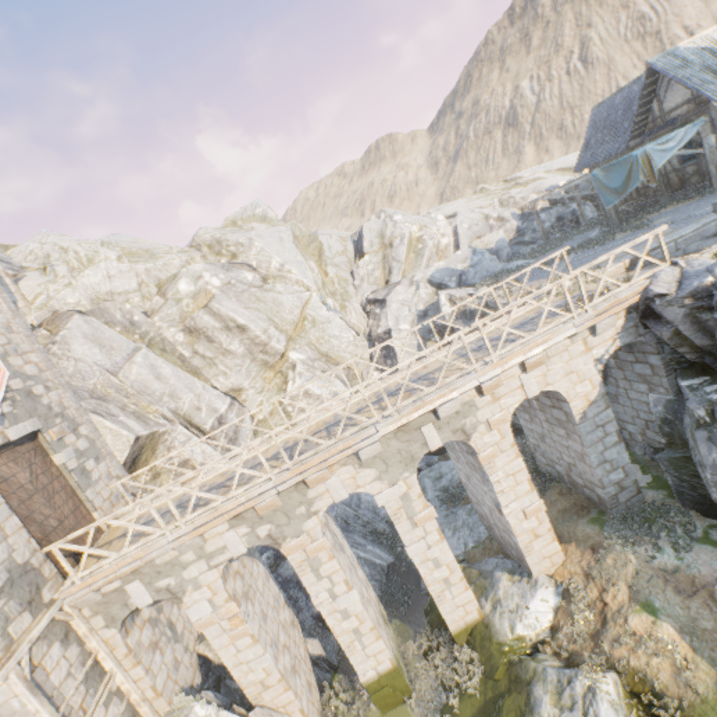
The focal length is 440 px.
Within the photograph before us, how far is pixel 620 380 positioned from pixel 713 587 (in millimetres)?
6757

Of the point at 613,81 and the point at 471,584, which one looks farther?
the point at 613,81

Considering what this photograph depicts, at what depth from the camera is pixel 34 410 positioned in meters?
14.0

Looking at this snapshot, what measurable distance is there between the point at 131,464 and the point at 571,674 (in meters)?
17.1

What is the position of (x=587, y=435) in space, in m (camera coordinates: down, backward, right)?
(2.27, -12.83, 6.64)

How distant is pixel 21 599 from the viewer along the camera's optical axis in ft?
32.4

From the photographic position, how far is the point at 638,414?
15005 mm

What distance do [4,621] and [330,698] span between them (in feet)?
32.8

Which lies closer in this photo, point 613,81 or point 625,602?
point 625,602

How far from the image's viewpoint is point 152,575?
443 inches

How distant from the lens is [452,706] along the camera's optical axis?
11412mm

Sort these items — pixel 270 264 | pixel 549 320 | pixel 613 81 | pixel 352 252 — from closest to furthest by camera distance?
pixel 549 320 < pixel 270 264 < pixel 352 252 < pixel 613 81

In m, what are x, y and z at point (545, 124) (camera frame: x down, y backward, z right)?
(-39.82, -79.79, 32.01)

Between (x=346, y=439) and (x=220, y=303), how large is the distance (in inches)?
713

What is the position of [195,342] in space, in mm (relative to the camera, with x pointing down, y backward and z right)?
(-873, -26333, -9649)

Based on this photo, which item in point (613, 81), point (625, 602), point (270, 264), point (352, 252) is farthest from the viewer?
point (613, 81)

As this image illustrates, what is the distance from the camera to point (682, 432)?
13.0 meters

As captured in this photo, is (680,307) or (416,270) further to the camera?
(416,270)

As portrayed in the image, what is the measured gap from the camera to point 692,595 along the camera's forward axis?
1034 centimetres

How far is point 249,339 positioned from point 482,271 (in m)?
15.0

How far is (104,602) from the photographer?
11.1 metres

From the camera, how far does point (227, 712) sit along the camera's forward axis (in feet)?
36.3

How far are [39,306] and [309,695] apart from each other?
69.4 feet
